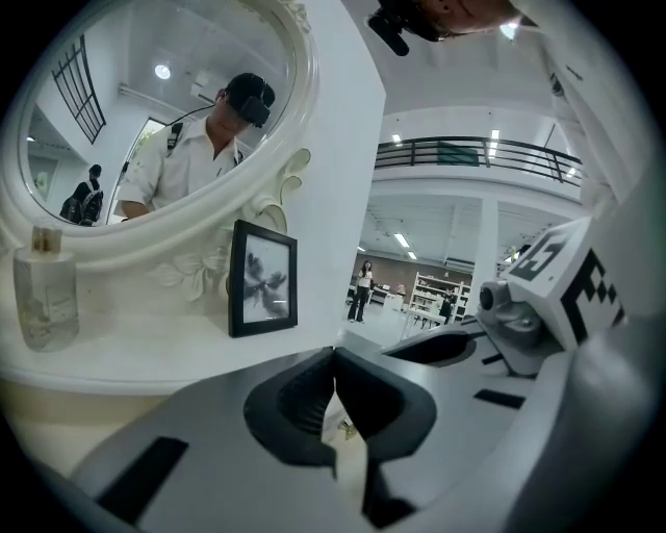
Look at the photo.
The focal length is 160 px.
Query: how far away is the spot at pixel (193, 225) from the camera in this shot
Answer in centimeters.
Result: The camera is 15.1 centimeters from the spot at pixel (193, 225).
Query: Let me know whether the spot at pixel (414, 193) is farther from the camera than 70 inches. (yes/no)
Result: Yes.
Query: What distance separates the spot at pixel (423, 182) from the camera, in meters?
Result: The camera is 2.155 meters from the spot at pixel (423, 182).
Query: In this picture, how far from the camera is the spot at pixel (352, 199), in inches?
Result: 20.2 inches from the camera.
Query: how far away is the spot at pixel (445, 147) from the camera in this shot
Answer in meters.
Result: That's 2.192 meters.
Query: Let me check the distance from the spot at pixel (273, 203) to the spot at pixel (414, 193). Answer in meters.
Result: 2.690 meters
